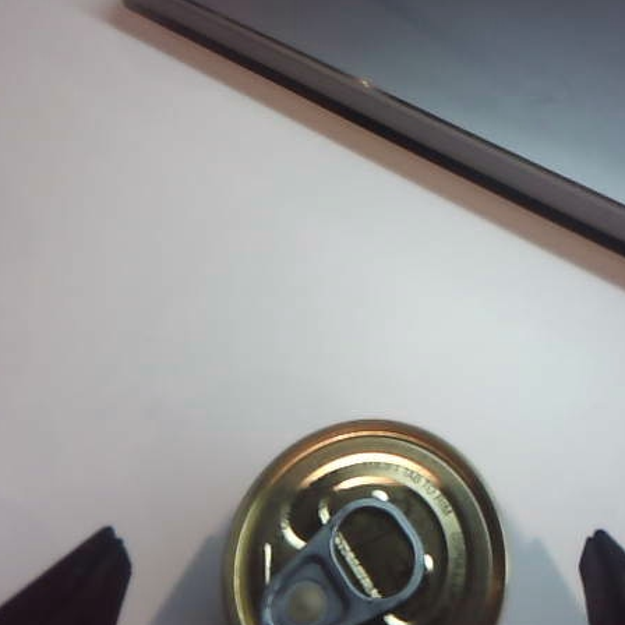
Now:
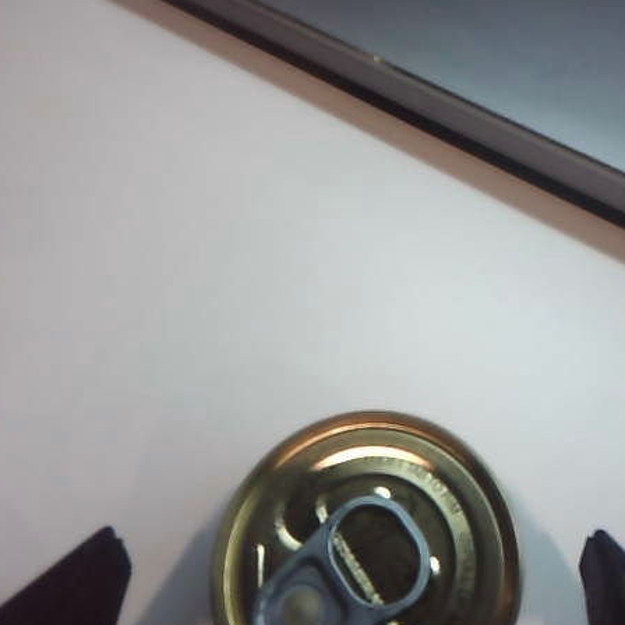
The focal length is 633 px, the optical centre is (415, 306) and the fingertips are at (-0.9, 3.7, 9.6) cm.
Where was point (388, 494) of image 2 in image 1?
[386, 497]
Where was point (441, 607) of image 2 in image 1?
[434, 600]
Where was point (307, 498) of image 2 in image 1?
[310, 500]
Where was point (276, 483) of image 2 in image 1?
[282, 487]
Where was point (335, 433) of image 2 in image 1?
[336, 440]
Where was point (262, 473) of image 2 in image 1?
[269, 478]
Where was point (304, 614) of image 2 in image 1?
[308, 608]
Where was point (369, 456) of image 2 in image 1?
[367, 462]
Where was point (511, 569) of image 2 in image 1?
[498, 564]
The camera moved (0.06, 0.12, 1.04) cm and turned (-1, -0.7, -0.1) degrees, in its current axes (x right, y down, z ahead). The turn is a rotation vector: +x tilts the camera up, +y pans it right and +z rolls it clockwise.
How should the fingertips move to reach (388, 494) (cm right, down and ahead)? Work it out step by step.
Same point in image 1: (386, 497)
Lens distortion: small
Corrected for the turn = (386, 497) rotated by (1, 0.7, 0.1) degrees = (394, 485)
Disparity in y = 485 - 494 = -9 px, too small to triangulate
Depth by eye ≈ 12.0 cm
Right of the camera = (x - centre x) · depth / focal length = (388 - 415) · 12.0 / 633 = -0.5 cm
Down from the camera = (y - centre y) · depth / focal length = (494 - 306) · 12.0 / 633 = 3.6 cm
Offset = (right, down, depth) - fingertips = (-0.5, 3.6, 12.0) - (-0.9, 3.7, 9.6) = (0.4, -0.1, 2.4) cm
Between the fingers? no
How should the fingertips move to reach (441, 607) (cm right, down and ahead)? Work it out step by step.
Same point in image 1: (434, 600)
Lens distortion: small
Corrected for the turn = (434, 600) rotated by (1, 0.7, 0.1) degrees = (441, 587)
Disparity in y = 587 - 607 = -20 px
Pixels from centre = 587 - 306 = 281 px
Depth = (focal length · move down - pixels from centre · move ahead) / disparity = (633 · 0.12 - 281 · 1.04) / (-20) = (75.96 - 292.24) / (-20) = -216.28 / (-20) = 10.8 cm
Right of the camera = (x - centre x) · depth / focal length = (441 - 415) · 10.8 / 633 = 0.4 cm
Down from the camera = (y - centre y) · depth / focal length = (607 - 306) · 10.8 / 633 = 5.1 cm
Offset = (right, down, depth) - fingertips = (0.4, 5.1, 10.8) - (-0.9, 3.7, 9.6) = (1.3, 1.4, 1.2) cm
Between the fingers? no
